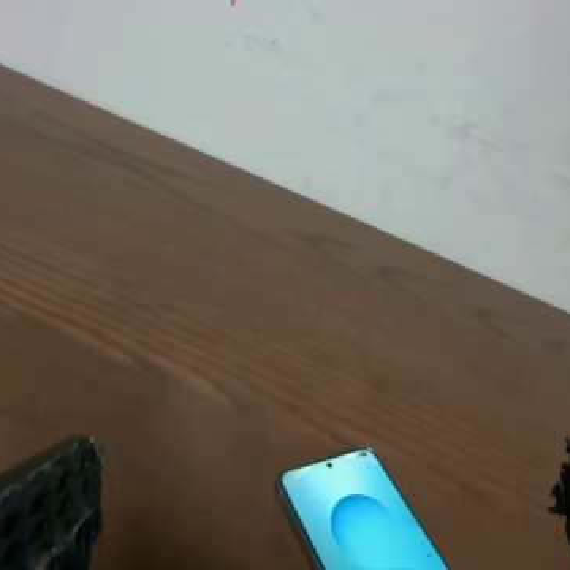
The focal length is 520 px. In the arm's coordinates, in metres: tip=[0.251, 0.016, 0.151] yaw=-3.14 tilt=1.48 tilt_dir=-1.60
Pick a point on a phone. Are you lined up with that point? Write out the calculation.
Phone: at (360, 531)
Going straight down, the gripper lands: below the picture
Error right in the picture: about 0.082 m
Error up in the picture: about 0.100 m
Picture right, in the arm's axes = (cos(yaw), sin(yaw)) = (cos(-3.14), sin(-3.14)) = (-1.000, -0.002)
Picture up, in the arm's axes = (-sin(yaw), cos(yaw)) = (0.002, -1.000)
Move = error right * picture right + error up * picture up = 0.082 * (-1.000, -0.002) + 0.100 * (0.002, -1.000) = (-0.082, -0.100) m
Goal = tip + move = (0.251, 0.016) + (-0.082, -0.100) = (0.169, -0.084) m
Length of the move = sqrt((-0.082)^2 + (-0.100)^2) = 0.129 m
Lined up (within 0.02 m)? 0.129 >= 0.02, so no
